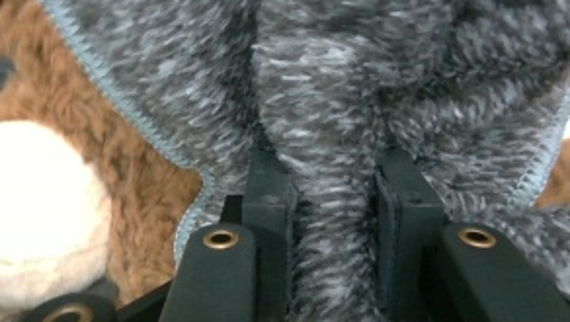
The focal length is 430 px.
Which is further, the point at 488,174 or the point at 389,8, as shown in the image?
the point at 488,174

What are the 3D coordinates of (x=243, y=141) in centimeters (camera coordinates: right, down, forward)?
(-1.0, -0.5, 9.9)

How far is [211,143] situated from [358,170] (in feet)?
0.11

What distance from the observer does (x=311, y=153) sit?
0.272 ft

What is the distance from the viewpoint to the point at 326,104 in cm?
8.1

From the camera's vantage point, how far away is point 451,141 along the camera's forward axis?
9.6cm

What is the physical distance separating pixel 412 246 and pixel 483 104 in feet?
0.12

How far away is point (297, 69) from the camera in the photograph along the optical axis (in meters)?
0.08

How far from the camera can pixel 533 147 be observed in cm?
9.5

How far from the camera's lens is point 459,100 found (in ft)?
0.30

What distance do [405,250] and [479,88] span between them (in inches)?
1.59

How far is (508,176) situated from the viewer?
0.315ft

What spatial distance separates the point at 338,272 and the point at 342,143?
0.083ft

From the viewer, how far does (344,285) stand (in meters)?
0.09

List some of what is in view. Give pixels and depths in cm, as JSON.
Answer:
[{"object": "grey knitted garment", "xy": [362, 36], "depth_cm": 7.9}]

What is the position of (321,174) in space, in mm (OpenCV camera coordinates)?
(7, 3, 83)
